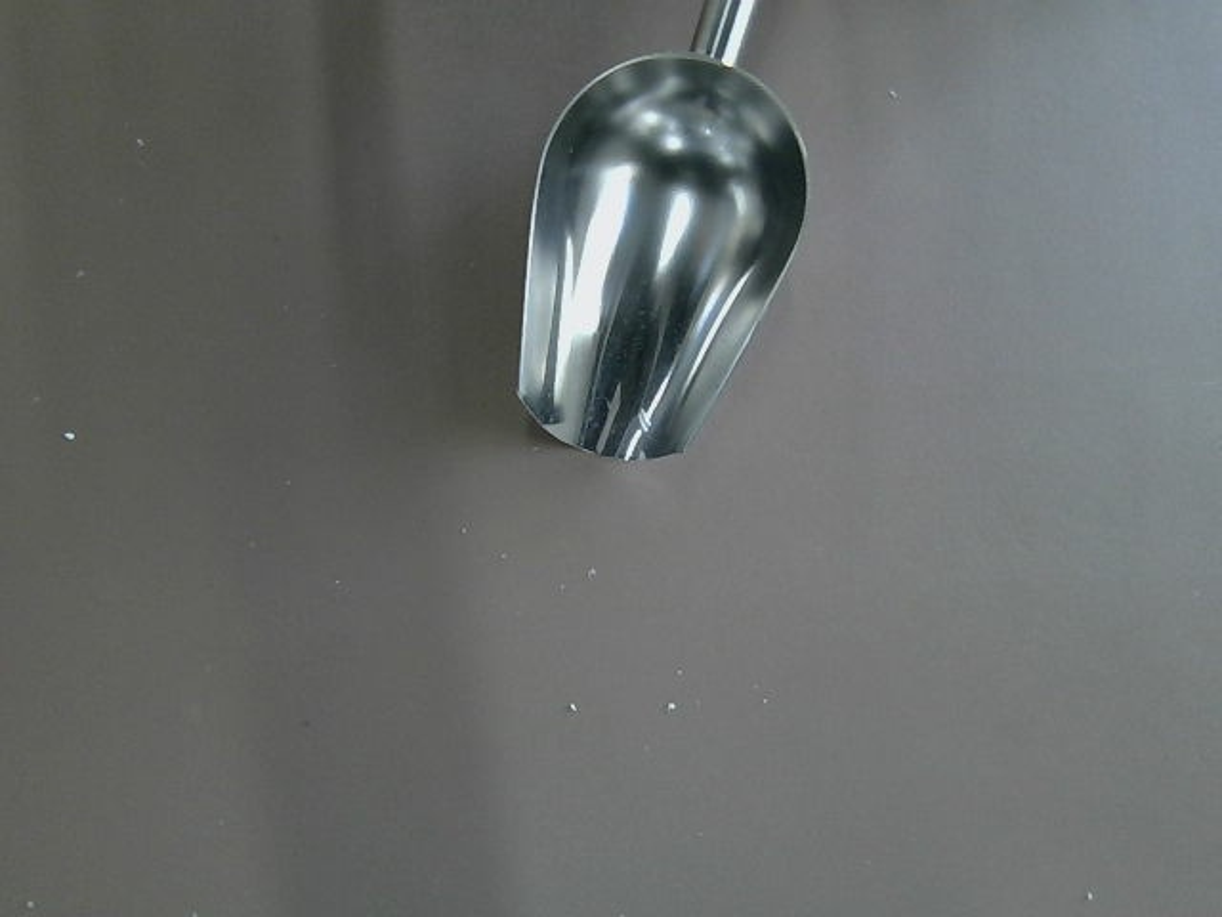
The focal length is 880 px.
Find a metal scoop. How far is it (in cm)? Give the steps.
Location: (661, 285)
Opposite edges: (531, 208), (794, 245)
Apparent size = √((794 − 531)² + (245 − 208)²) = 266 px
Real size ≈ 9.6 cm
Distance = focal length × real size / apparent size = 880 × 9.6 / 266 = 31.8 cm
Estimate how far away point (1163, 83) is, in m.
0.357
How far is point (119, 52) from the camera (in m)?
0.345
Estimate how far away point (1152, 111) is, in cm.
35.7
